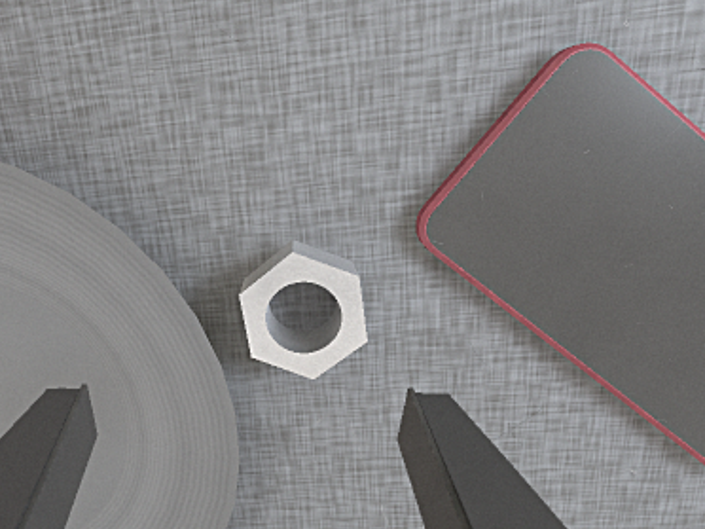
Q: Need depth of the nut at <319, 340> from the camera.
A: 17.7 cm
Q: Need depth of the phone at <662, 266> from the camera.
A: 18.8 cm
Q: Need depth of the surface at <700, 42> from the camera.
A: 18.1 cm
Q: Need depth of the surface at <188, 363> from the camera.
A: 17.0 cm
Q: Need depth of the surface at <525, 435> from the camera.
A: 20.8 cm
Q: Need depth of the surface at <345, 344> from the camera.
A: 16.9 cm
